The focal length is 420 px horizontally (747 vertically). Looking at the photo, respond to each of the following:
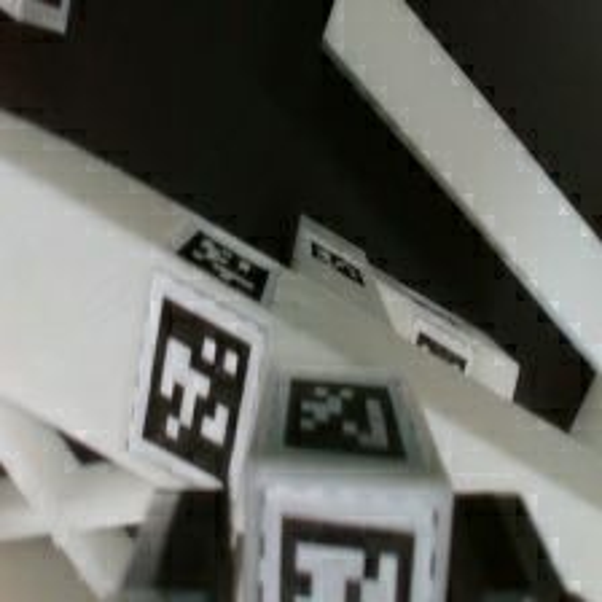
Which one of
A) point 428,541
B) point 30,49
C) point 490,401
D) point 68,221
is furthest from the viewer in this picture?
point 30,49

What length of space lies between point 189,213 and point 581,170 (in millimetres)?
168

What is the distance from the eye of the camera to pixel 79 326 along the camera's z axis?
9.1 cm

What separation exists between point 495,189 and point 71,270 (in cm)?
13.8

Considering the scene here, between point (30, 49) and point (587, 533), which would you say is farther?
point (30, 49)

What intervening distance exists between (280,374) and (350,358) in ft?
0.061

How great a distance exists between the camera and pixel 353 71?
151 millimetres

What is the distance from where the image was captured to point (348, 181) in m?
0.186

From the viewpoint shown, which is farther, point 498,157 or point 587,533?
point 498,157

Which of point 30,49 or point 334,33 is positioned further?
point 30,49

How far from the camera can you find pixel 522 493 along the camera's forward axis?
0.324 ft

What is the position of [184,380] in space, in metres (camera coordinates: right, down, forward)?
(-0.026, 0.010, 0.092)

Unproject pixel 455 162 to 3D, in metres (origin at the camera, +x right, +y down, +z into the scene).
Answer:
(0.055, -0.027, 0.155)

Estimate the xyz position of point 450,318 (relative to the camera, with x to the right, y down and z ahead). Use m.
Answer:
(0.063, 0.005, 0.185)

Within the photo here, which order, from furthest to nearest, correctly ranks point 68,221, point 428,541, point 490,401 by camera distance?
point 490,401 → point 68,221 → point 428,541

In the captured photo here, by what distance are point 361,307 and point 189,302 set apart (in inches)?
2.26

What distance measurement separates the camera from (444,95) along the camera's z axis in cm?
15.2

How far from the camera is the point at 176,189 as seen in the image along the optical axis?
0.187m

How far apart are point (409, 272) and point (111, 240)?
0.442ft

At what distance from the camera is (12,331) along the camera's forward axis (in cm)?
9.1

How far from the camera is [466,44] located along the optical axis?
17.9cm

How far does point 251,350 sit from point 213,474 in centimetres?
1.9

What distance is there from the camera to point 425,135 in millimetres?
153
